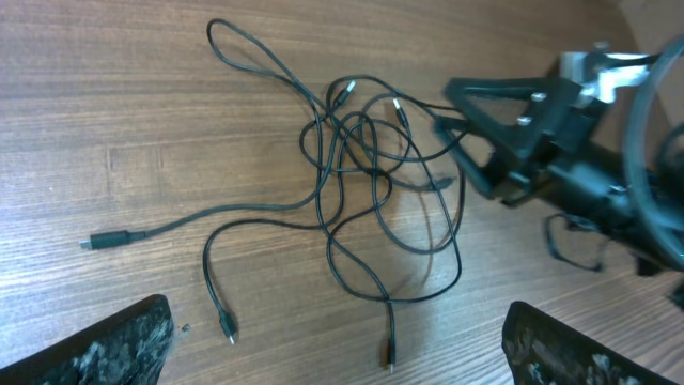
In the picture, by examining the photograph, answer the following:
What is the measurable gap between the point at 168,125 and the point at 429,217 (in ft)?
0.91

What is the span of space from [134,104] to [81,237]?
11.7 cm

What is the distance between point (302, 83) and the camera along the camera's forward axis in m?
0.37

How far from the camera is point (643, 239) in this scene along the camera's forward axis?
0.766 ft

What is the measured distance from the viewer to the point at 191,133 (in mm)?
307

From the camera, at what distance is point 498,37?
532mm

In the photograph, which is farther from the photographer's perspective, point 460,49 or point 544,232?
point 460,49

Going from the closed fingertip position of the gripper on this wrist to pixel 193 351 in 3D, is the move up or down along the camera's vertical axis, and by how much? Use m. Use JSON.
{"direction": "down", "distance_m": 0.087}

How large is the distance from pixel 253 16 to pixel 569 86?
0.30m

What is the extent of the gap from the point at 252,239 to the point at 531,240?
35.0 cm

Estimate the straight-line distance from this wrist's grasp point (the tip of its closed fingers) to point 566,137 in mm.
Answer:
210

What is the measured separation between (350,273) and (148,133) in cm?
21.7

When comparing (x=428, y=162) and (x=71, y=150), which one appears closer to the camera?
(x=71, y=150)

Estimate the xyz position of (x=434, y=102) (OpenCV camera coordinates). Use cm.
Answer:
(11.6, -11.6, 43.8)

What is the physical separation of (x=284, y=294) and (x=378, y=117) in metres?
0.22

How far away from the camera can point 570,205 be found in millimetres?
251

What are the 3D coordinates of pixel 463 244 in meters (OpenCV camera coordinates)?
(0.137, 0.058, 0.396)

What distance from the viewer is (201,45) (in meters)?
0.33

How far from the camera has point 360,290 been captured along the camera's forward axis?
1.086 feet

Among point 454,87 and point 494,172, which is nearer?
point 454,87

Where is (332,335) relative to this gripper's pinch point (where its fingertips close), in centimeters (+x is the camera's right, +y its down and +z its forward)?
(-0.8, 9.2, 21.3)

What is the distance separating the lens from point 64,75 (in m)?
0.28

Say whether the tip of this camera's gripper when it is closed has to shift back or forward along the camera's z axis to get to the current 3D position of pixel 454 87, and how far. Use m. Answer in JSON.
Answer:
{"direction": "forward", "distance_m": 0.166}

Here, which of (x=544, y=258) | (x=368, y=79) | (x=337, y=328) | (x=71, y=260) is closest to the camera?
(x=71, y=260)

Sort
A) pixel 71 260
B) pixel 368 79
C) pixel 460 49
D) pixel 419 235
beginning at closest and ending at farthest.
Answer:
1. pixel 71 260
2. pixel 419 235
3. pixel 368 79
4. pixel 460 49

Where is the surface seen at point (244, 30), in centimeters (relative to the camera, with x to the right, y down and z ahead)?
(-10.2, -16.8, 35.6)

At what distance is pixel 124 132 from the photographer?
285mm
